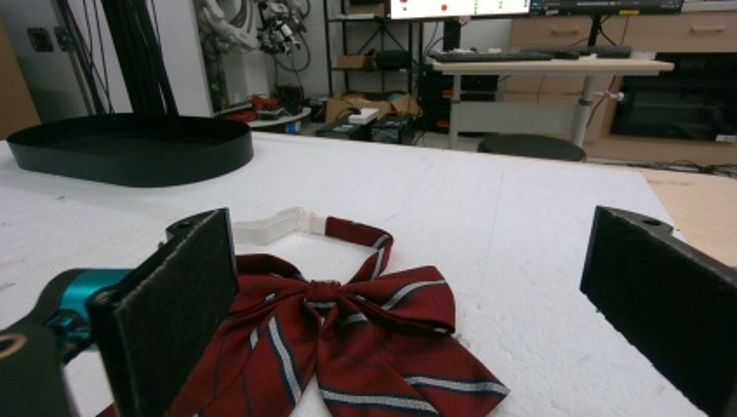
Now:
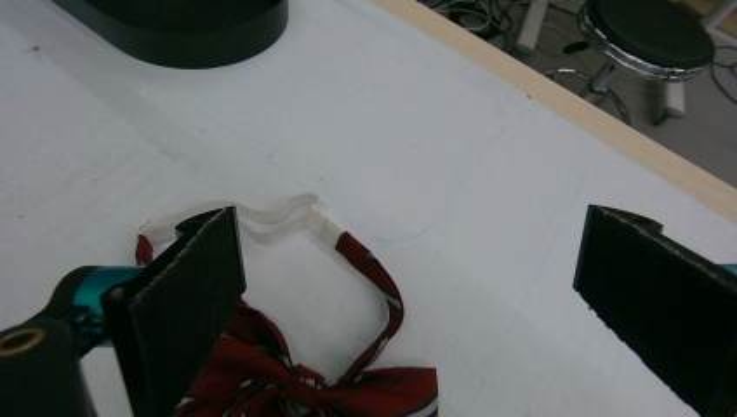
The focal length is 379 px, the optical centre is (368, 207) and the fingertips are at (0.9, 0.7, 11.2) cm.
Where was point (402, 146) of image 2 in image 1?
[359, 184]
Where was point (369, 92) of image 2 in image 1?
[324, 169]
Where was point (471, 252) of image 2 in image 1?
[438, 216]
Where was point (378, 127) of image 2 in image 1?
[337, 180]
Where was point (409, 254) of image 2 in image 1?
[388, 226]
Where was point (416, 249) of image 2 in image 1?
[392, 223]
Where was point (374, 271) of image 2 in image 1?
[363, 231]
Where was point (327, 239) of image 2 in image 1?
[317, 229]
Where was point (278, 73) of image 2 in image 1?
[253, 175]
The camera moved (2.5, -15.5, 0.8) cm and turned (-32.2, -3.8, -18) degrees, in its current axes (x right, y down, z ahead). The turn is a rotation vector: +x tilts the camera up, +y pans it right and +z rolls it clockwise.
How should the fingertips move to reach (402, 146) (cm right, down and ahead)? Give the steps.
In image 1: (359, 184)
Lens distortion: small
With the camera's turn undone = (359, 184) rotated by (32.2, 3.8, 18) degrees = (434, -59)
Disparity in y = -59 − 146 = -205 px
Pixels from centre = -59 − 207 = -266 px
Depth = (focal length × move down − pixels from centre × move ahead) ÷ disparity = (379 × (-15.5) − (-266) × 0.8) ÷ (-205) = (-5874.5 − (-212.8)) ÷ (-205) = -5661.7 ÷ (-205) = 27.6 cm
Right of the camera = (x − centre x) × depth ÷ focal length = (402 − 368) × 27.6 ÷ 379 = 2.5 cm
Down from the camera = (y − centre y) × depth ÷ focal length = (146 − 207) × 27.6 ÷ 379 = -4.4 cm
Offset = (right, down, depth) − fingertips = (2.5, -4.4, 27.6) − (0.9, 0.7, 11.2) = (1.6, -5.1, 16.4) cm
Is that point where the fingertips would close? no
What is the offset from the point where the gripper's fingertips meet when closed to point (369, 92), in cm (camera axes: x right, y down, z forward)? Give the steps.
In image 1: (324, 169)
Lens distortion: small
With the camera's turn undone = (324, 169) rotated by (32.2, 3.8, 18) degrees = (399, -95)
Disparity in y = -95 − 92 = -187 px
Pixels from centre = -95 − 207 = -302 px
Depth = (focal length × move down − pixels from centre × move ahead) ÷ disparity = (379 × (-15.5) − (-302) × 0.8) ÷ (-187) = (-5874.5 − (-241.6)) ÷ (-187) = -5632.9 ÷ (-187) = 30.1 cm
Right of the camera = (x − centre x) × depth ÷ focal length = (369 − 368) × 30.1 ÷ 379 = 0.1 cm
Down from the camera = (y − centre y) × depth ÷ focal length = (92 − 207) × 30.1 ÷ 379 = -9.1 cm
Offset = (right, down, depth) − fingertips = (0.1, -9.1, 30.1) − (0.9, 0.7, 11.2) = (-0.8, -9.8, 18.9) cm
Is that point where the fingertips would close? no
